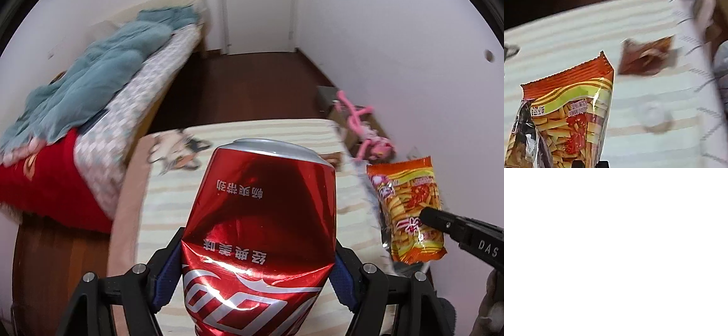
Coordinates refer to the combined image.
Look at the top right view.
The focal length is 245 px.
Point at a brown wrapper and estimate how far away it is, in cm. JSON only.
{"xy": [647, 57], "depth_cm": 35.3}
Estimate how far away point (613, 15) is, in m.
0.442
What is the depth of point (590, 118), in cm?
12.0
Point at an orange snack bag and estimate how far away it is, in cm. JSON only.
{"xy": [568, 122], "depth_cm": 13.2}
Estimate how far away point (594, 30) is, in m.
0.440
